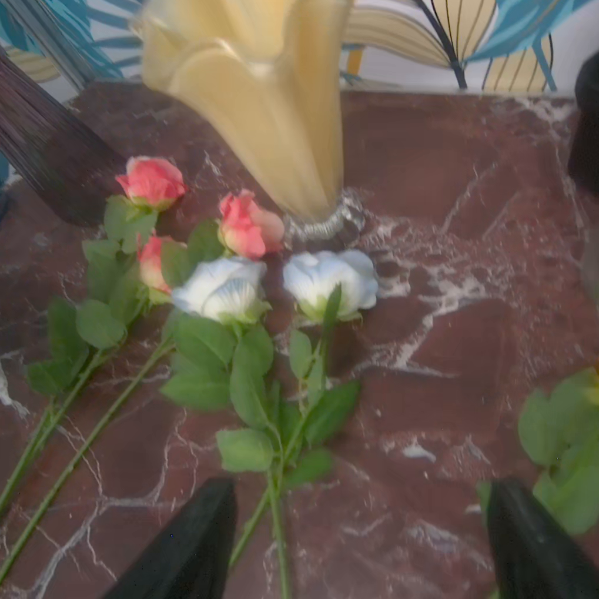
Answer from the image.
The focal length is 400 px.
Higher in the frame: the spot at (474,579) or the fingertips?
the fingertips
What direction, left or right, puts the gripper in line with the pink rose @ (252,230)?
left
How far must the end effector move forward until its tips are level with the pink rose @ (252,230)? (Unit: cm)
31.1cm
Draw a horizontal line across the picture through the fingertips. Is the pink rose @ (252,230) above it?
yes
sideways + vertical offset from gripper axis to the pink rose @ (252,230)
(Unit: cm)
10.9cm to the left and 5.7cm down
